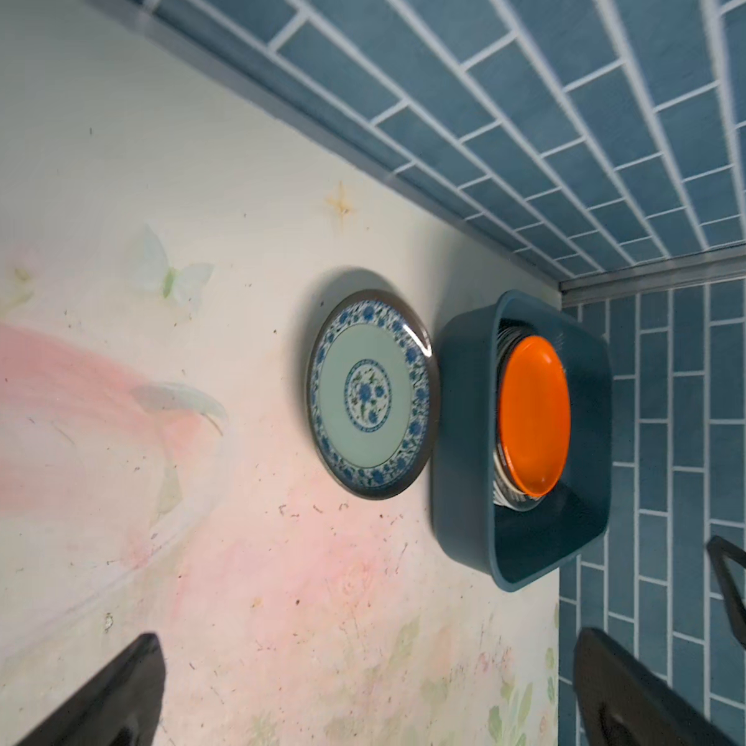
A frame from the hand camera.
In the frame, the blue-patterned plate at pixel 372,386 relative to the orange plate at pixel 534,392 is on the left.
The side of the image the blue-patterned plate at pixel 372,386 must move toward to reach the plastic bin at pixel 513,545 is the right.
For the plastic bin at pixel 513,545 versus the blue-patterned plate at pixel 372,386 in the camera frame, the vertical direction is down.
